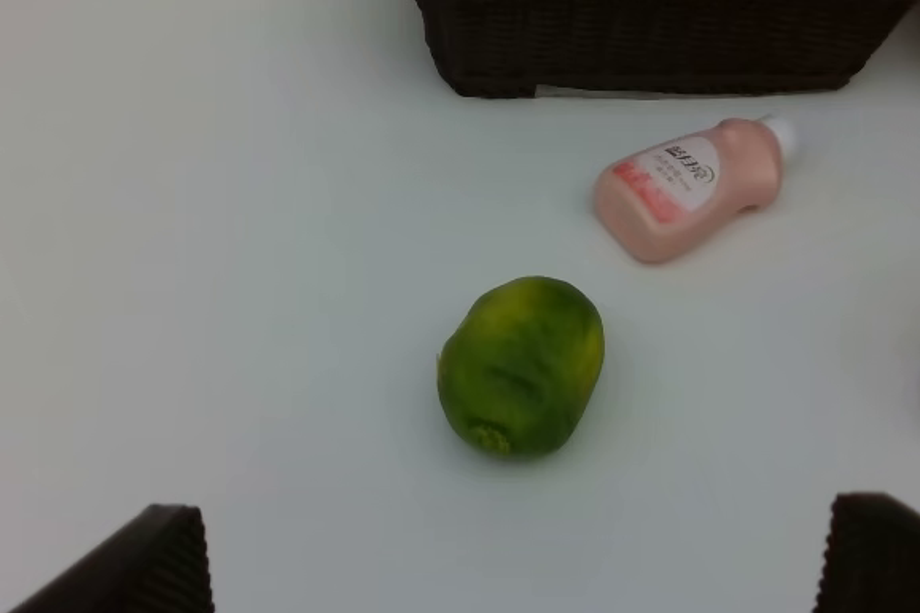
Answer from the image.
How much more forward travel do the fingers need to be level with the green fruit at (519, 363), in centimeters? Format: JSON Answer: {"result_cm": 21.7}
